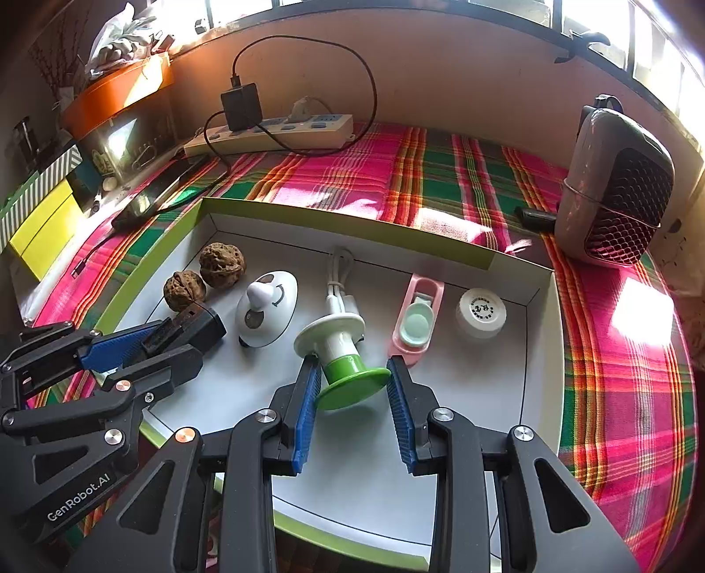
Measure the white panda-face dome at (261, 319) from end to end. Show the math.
Physical span ≈ 4.4 cm
Edge pixels: (252, 348), (278, 270)
Span in the image = √((278 - 252)² + (348 - 270)²) = 82 px
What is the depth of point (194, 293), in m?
0.144
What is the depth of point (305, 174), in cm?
25.2
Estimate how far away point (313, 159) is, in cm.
27.4
